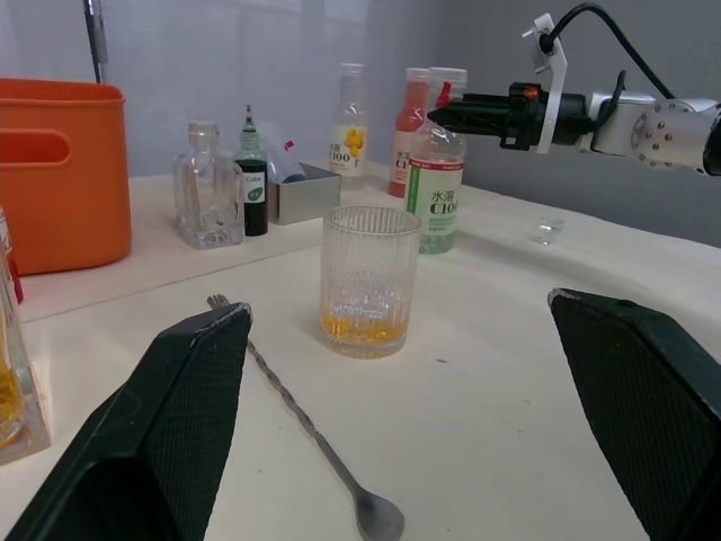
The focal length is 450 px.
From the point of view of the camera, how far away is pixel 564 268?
19.80 inches

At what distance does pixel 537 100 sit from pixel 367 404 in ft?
1.061

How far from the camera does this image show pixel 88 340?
313 mm

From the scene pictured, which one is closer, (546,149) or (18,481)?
(18,481)

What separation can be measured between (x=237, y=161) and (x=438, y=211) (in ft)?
0.751

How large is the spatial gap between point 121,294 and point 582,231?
23.09 inches

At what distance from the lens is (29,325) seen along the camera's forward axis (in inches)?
12.81

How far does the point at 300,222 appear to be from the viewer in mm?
578

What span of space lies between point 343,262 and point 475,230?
0.355 m

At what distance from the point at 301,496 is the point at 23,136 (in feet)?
1.122

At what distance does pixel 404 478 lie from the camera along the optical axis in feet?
0.727

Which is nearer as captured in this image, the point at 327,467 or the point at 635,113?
the point at 327,467

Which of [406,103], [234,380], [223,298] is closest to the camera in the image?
[234,380]

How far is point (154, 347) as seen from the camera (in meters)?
0.073

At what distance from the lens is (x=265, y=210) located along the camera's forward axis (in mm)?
520

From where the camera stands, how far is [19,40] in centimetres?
58.8

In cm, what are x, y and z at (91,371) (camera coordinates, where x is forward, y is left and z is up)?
(28.4, 17.4, -6.6)

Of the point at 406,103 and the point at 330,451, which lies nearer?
the point at 330,451

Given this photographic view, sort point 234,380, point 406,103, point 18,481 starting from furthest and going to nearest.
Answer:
point 406,103 > point 18,481 > point 234,380

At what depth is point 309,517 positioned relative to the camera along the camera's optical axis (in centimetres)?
19.8

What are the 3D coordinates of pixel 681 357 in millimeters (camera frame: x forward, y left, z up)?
(65, -48, -13)

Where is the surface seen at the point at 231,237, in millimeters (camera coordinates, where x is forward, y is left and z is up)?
(485, 142, 35)
